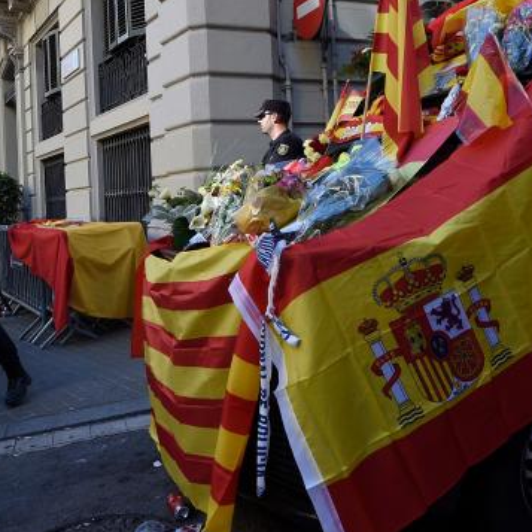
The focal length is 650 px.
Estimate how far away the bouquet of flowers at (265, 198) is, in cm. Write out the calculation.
Opposite edges: (237, 211), (300, 211)
Actual size: about 23.8 cm
Size in pixels = 300 - 237 = 63 px
Distance from the camera = focal length * actual size / size in pixels = 650 * 23.8 / 63 = 245.6 cm
